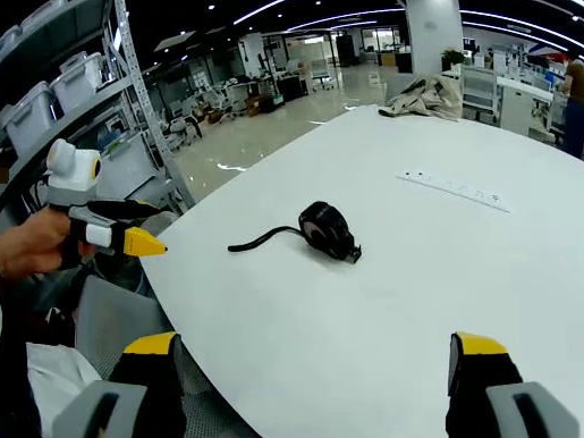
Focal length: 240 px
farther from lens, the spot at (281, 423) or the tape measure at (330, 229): The tape measure at (330, 229).
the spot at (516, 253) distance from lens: 28 cm.
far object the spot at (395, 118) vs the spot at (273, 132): The spot at (273, 132).
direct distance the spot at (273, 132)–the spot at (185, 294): 336 cm.
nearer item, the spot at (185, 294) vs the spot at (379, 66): The spot at (185, 294).
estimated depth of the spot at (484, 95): 186 cm.
